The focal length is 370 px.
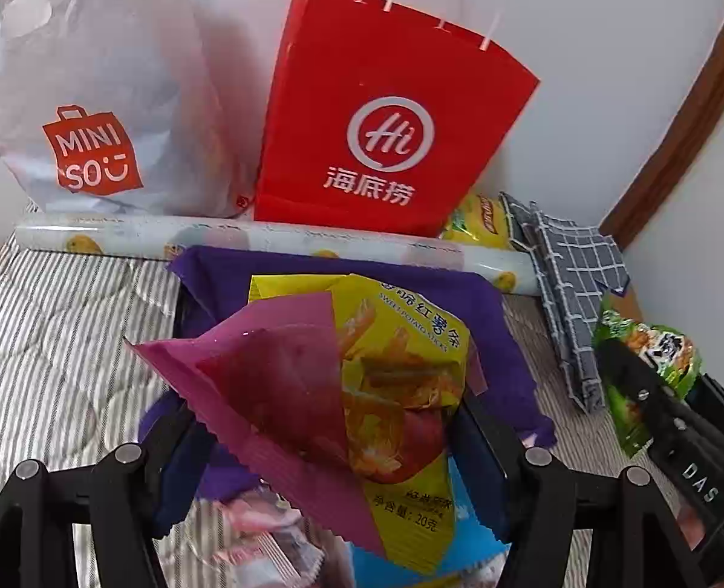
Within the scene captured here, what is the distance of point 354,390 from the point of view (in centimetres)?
8.7

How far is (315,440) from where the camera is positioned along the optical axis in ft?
0.28

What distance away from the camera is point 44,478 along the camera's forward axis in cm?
5.4

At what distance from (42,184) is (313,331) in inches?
14.19

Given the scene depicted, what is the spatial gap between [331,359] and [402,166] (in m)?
0.32

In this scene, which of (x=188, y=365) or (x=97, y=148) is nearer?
(x=188, y=365)

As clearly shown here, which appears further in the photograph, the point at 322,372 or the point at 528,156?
the point at 528,156

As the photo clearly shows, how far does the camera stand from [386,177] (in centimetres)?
37.7

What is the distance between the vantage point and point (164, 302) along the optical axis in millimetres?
314

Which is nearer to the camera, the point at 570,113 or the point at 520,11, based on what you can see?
the point at 520,11

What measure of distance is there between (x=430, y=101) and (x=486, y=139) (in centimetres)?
7.6

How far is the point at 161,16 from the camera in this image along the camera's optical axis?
0.18 meters

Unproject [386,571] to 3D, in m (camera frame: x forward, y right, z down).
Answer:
(0.181, 0.019, 0.170)

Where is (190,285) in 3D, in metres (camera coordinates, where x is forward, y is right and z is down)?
(0.294, -0.146, -0.006)

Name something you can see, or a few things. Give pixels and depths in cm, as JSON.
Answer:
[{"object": "white Miniso plastic bag", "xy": [97, 103], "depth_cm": 21.0}]

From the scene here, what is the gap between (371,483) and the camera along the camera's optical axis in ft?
0.29

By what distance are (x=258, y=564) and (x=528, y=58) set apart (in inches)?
23.08

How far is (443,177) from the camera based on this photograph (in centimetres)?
38.5
